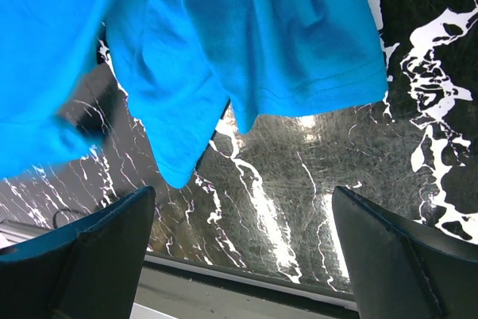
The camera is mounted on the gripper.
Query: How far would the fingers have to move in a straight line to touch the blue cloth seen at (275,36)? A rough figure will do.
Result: roughly 8 cm
